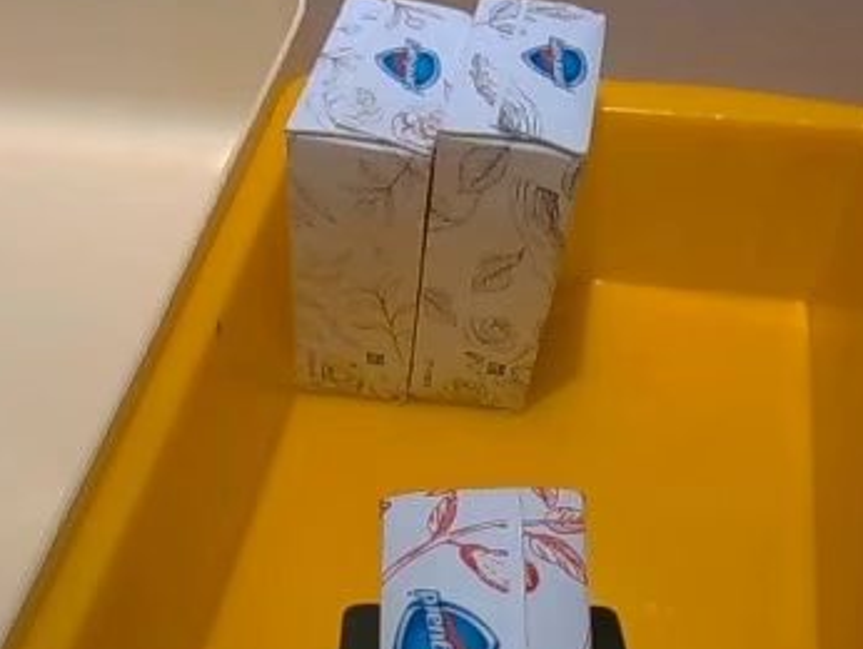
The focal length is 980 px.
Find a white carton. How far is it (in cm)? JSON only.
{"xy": [520, 116], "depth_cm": 22.7}
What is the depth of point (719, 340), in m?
0.32
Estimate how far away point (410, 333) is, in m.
0.28
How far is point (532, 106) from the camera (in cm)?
22.9
